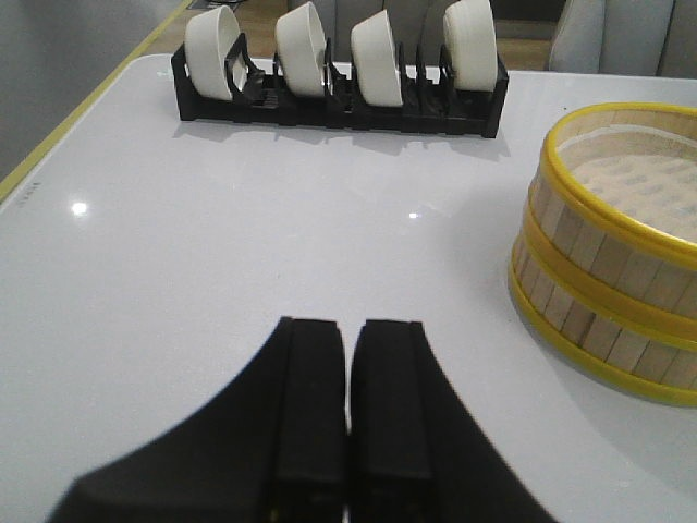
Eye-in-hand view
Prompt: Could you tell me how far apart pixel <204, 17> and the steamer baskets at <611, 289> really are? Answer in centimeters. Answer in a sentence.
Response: Measured in 3D, the distance from pixel <204, 17> to the steamer baskets at <611, 289> is 53.7 centimeters.

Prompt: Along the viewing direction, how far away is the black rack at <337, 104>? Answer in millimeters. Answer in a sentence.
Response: The distance between the lens and the black rack at <337, 104> is 665 millimeters.

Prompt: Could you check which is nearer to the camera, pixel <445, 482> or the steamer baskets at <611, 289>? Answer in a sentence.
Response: Between pixel <445, 482> and the steamer baskets at <611, 289>, the one more in the foreground is pixel <445, 482>.

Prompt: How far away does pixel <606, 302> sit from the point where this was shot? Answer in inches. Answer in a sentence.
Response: The estimated depth of pixel <606, 302> from the camera is 14.2 inches.

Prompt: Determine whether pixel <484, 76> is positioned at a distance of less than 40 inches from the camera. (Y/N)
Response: Y

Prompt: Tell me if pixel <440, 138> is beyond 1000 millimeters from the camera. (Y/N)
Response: N

